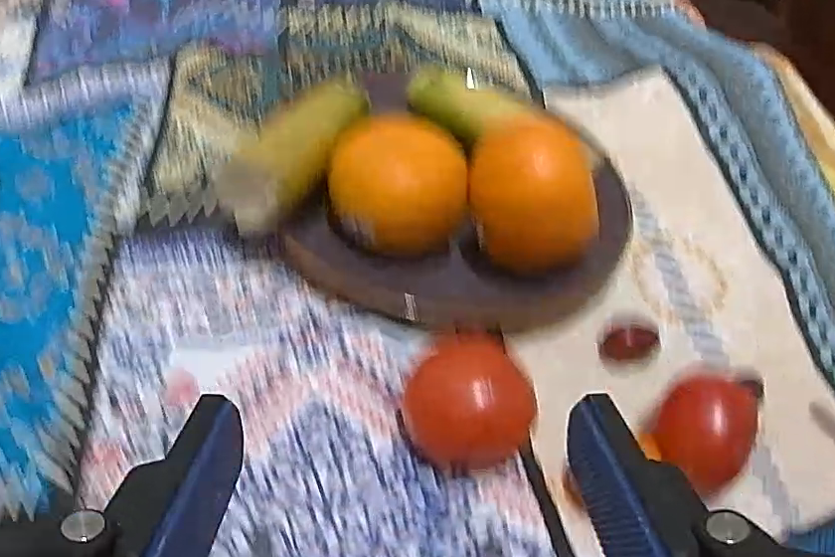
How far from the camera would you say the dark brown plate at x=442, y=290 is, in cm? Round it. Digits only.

26

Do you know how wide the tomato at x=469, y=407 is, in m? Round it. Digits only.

0.04

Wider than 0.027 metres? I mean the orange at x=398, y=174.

Yes

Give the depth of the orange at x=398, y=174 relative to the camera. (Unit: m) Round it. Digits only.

0.26

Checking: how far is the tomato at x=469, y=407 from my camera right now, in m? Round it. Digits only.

0.19

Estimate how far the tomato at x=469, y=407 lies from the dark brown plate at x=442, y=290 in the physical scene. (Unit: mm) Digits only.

74

